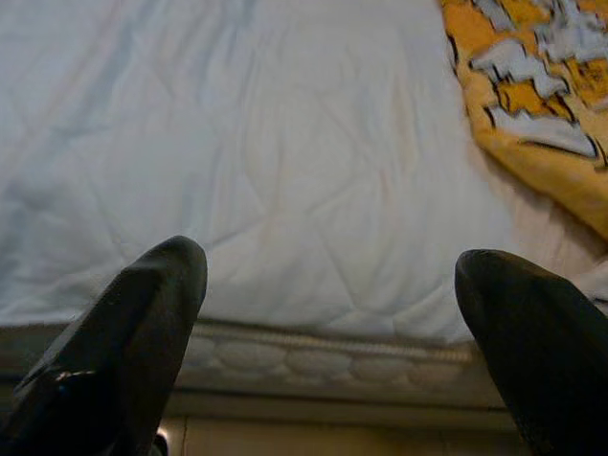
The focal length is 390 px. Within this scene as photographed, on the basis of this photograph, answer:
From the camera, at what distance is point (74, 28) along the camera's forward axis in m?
0.320

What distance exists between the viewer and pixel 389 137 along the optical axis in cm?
37.6

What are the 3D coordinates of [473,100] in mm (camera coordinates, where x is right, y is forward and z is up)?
(189, 431, 142)

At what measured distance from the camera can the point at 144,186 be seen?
0.280 meters

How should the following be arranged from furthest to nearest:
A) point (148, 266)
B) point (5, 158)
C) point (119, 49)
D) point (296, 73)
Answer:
point (296, 73)
point (119, 49)
point (5, 158)
point (148, 266)

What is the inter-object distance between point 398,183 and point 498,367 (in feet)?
0.918

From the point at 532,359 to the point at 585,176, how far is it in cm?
35.6

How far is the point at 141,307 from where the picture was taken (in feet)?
0.213

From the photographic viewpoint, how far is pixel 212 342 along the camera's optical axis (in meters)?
0.339

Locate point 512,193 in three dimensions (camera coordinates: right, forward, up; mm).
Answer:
(210, 389, 35)

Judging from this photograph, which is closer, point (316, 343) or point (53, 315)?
point (53, 315)

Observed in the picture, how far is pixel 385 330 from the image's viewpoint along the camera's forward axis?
333 mm

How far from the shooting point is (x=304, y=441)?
808mm

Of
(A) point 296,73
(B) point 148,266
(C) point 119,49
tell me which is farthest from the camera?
(A) point 296,73

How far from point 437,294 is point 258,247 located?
0.159m

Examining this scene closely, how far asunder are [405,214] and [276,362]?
0.609 ft

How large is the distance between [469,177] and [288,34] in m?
0.240

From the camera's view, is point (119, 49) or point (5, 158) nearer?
point (5, 158)

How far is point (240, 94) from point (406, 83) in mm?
195

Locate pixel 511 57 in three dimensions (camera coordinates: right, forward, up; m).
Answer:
(0.272, 0.505, 0.222)

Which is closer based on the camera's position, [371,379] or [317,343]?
[317,343]

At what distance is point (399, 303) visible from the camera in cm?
32.6

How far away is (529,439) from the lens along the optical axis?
0.074 metres
